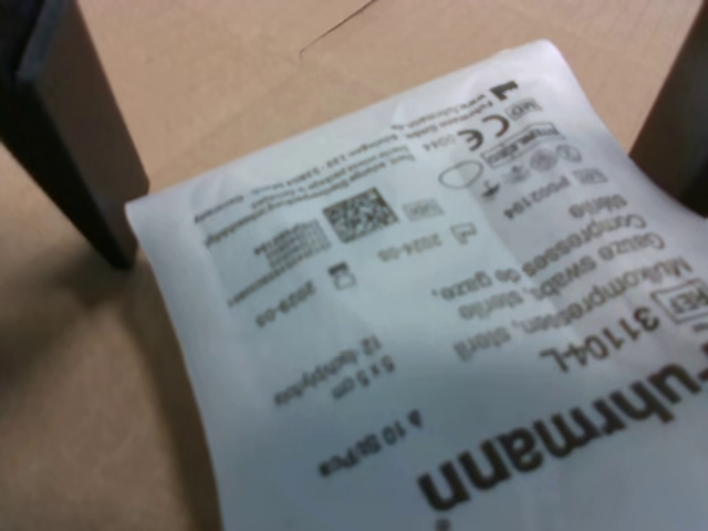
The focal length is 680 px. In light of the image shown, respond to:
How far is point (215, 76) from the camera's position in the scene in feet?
0.53

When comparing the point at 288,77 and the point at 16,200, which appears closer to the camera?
the point at 16,200

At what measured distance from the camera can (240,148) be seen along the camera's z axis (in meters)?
0.14

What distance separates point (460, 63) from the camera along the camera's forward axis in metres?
0.19

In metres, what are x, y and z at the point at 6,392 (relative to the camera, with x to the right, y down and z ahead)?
(-0.050, 0.018, 0.098)

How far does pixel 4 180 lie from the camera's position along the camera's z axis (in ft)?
0.41

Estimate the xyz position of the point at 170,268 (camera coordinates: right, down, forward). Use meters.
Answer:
(-0.028, 0.001, 0.104)

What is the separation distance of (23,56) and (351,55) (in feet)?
0.37

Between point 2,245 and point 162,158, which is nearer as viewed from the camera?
point 2,245

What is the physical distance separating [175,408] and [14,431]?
2.1 cm

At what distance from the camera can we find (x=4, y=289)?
109mm

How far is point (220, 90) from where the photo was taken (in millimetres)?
157

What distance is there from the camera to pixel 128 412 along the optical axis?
9.9 centimetres

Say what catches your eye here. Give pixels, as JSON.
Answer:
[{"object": "cotton packet", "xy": [441, 332]}]

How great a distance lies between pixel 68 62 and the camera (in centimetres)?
8.6

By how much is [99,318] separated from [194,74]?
0.07 m

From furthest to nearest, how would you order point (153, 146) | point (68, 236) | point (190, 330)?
1. point (153, 146)
2. point (68, 236)
3. point (190, 330)
